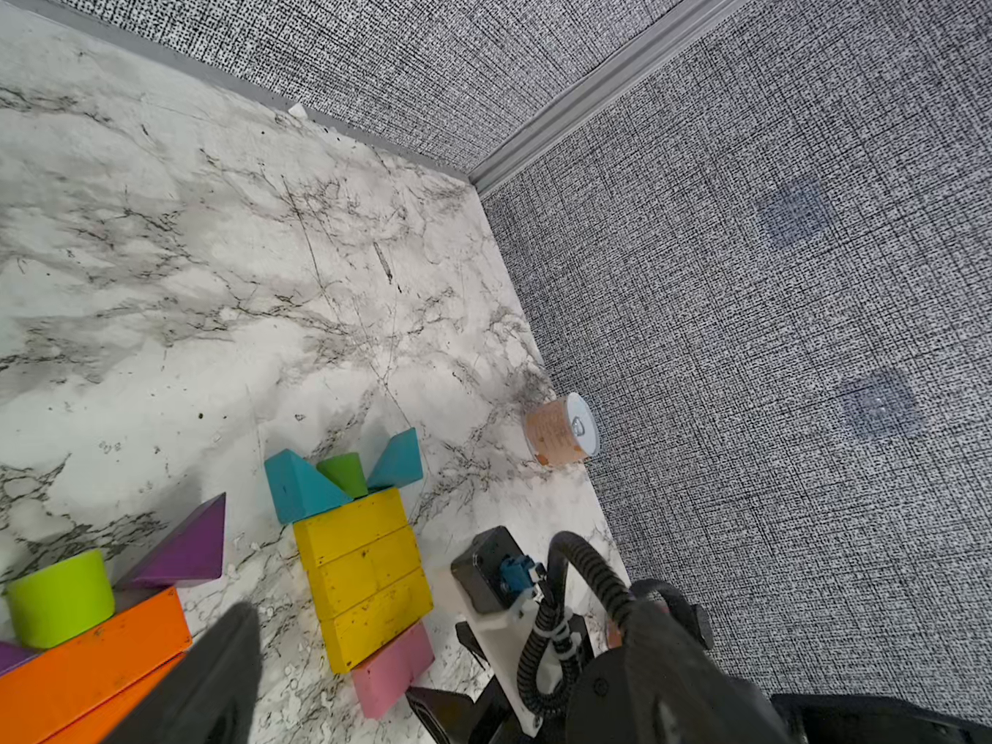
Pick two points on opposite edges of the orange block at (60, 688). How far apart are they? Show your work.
Actual size: about 2.8 cm
Edges: (42, 654), (77, 719)
Size in pixels = sqrt((77 - 42)^2 + (719 - 654)^2) = 74 px
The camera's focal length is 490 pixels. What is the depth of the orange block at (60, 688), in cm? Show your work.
Distance = focal length * actual size / size in pixels = 490 * 2.8 / 74 = 18.5 cm
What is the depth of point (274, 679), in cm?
27.7
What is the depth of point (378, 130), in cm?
60.3
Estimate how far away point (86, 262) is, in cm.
27.9
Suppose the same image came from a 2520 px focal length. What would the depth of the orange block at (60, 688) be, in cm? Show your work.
Distance = focal length * actual size / size in pixels = 2520 * 2.8 / 74 = 95.4 cm
